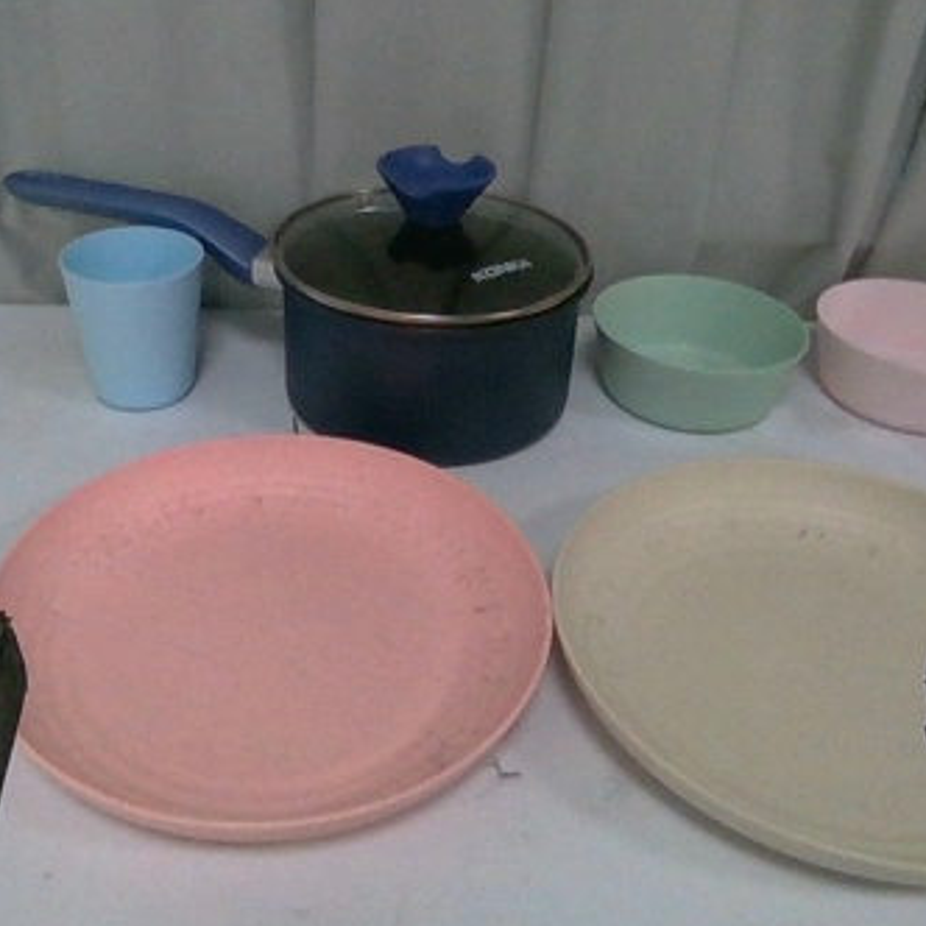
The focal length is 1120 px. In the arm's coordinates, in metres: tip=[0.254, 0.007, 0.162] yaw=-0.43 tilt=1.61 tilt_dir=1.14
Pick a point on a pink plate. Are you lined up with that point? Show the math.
Pink plate: pixel (271, 628)
Spot straight below the gripper: below the picture
Gap right in the picture ≈ -0.034 m
Gap up in the picture ≈ 0.284 m
Picture right, in the arm's axes = (cos(yaw), sin(yaw)) = (cos(-0.43), sin(-0.43)) = (0.909, -0.417)
Picture up, in the arm's axes = (-sin(yaw), cos(yaw)) = (0.417, 0.909)
Move = gap right × picture right + gap up × picture up = -0.034 × (0.909, -0.417) + 0.284 × (0.417, 0.909) = (0.088, 0.272) m
New position = tip + move = (0.254, 0.007) + (0.088, 0.272) = (0.342, 0.279) m
Distance to move = √(0.088² + 0.272²) = 0.286 m
Lined up (within 0.02 m)? 0.286 ≥ 0.02, so no
